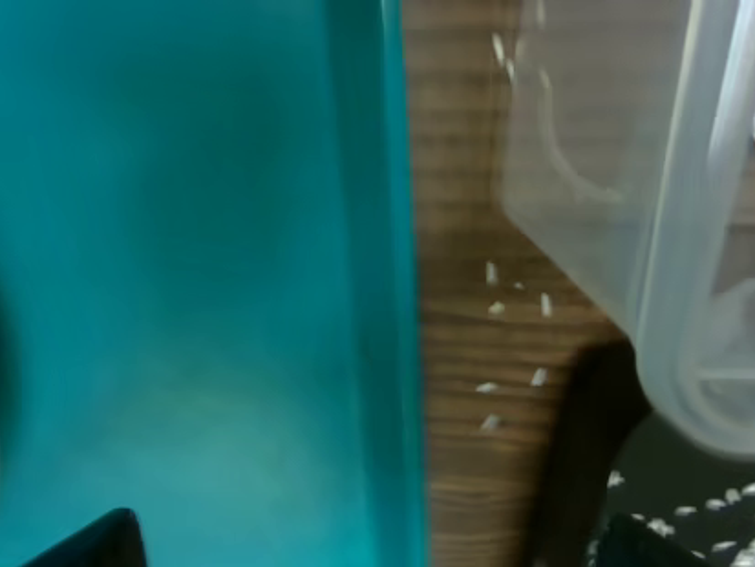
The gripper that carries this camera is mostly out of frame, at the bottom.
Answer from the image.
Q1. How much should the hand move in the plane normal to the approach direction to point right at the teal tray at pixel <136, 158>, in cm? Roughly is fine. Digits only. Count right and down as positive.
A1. -6, -5

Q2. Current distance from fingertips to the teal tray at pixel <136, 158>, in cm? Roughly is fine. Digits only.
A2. 11

